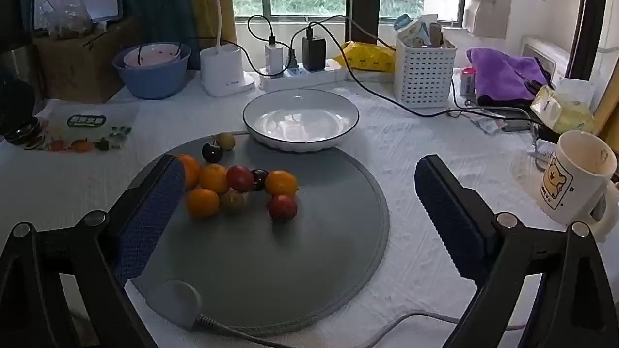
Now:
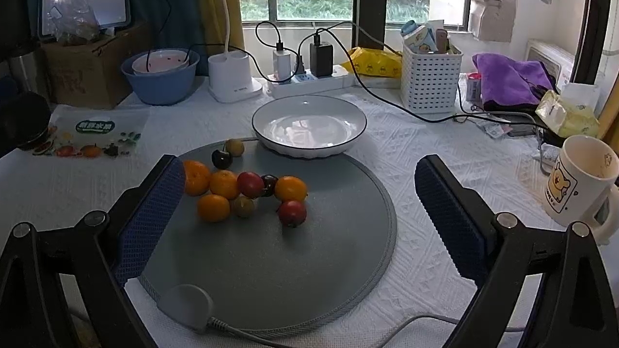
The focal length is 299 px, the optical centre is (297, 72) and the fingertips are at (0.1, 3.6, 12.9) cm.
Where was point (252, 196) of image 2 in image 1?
[242, 190]
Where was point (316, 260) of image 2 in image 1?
[307, 256]
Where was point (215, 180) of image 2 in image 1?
[205, 174]
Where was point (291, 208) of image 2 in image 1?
[281, 203]
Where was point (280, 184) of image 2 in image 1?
[271, 178]
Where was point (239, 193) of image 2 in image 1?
[229, 187]
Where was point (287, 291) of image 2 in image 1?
[277, 287]
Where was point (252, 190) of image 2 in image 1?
[242, 184]
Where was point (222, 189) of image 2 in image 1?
[212, 183]
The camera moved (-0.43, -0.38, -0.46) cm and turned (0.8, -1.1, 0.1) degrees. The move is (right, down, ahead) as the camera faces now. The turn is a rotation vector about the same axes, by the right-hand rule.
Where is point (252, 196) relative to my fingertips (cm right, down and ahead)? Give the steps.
Same point in image 1: (242, 190)
Lens distortion: small
Corrected for the turn = (242, 190) rotated by (-0.8, 1.1, -0.1) degrees = (248, 195)
Parallax in x = 248 - 252 = -4 px, too small to triangulate
Depth by eye ~ 31.3 cm
Right of the camera ~ -5.1 cm
Down from the camera ~ 14.0 cm
Offset = (right, down, depth) - fingertips = (-5.1, 14.0, 31.3) - (0.1, 3.6, 12.9) = (-5.2, 10.4, 18.4) cm
Is that point where the fingertips would close? no
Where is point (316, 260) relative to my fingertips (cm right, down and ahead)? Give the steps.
Same point in image 1: (307, 256)
Lens distortion: too large to triangulate
Depth by eye ~ 25.1 cm
Right of the camera ~ 1.8 cm
Down from the camera ~ 18.4 cm
Offset = (right, down, depth) - fingertips = (1.8, 18.4, 25.1) - (0.1, 3.6, 12.9) = (1.7, 14.8, 12.2) cm
Is that point where the fingertips would close? no
